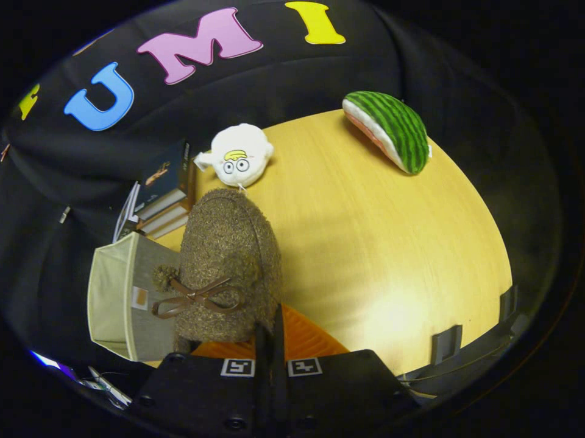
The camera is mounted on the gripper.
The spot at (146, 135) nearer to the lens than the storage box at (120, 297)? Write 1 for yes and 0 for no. 0
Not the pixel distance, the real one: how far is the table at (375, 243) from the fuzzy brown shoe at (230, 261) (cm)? 27 centimetres.
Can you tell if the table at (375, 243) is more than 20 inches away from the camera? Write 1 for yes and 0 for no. 0
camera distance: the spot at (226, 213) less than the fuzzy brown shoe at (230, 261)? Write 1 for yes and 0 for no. 0
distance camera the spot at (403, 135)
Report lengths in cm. 29 centimetres.
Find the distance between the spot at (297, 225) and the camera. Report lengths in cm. 39 centimetres.
